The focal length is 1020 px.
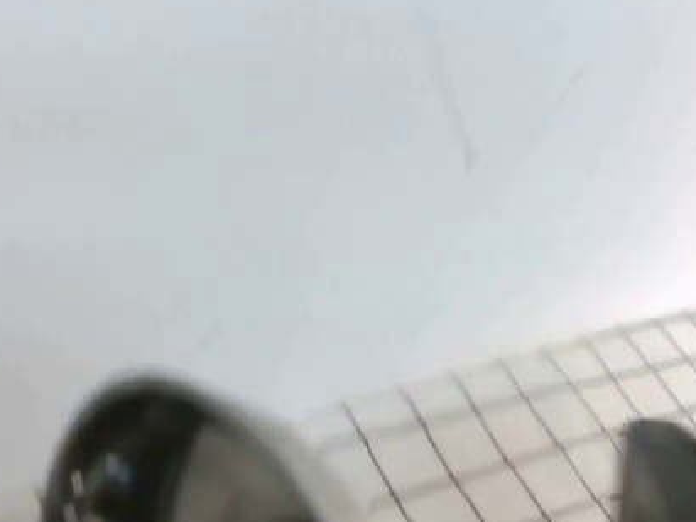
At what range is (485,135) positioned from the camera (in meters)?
0.496

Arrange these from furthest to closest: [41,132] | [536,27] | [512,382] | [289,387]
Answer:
[512,382] > [289,387] > [536,27] > [41,132]

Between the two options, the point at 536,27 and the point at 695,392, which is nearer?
the point at 536,27

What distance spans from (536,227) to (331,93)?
22.7 centimetres

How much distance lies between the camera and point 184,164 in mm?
401

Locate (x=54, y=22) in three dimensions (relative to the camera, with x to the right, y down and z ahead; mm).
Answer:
(-91, -74, 318)

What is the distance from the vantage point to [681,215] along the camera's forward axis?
2.283 feet

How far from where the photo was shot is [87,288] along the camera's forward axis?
1.403ft

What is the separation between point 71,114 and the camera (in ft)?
1.150

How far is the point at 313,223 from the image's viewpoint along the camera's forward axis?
0.479 metres

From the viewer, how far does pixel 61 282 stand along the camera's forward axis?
0.416m

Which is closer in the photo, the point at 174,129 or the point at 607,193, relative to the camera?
the point at 174,129

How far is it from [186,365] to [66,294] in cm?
10.6

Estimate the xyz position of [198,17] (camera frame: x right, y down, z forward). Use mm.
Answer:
(-51, -83, 347)

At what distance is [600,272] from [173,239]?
1.204 ft

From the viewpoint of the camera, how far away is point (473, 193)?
0.532 m

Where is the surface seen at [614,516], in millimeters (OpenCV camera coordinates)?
(180, 172, 698)

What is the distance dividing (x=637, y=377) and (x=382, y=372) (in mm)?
281

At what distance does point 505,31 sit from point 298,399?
26.8cm

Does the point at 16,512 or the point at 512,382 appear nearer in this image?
the point at 16,512

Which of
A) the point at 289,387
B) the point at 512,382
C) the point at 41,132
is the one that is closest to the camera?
the point at 41,132

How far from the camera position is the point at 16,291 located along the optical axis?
0.406m
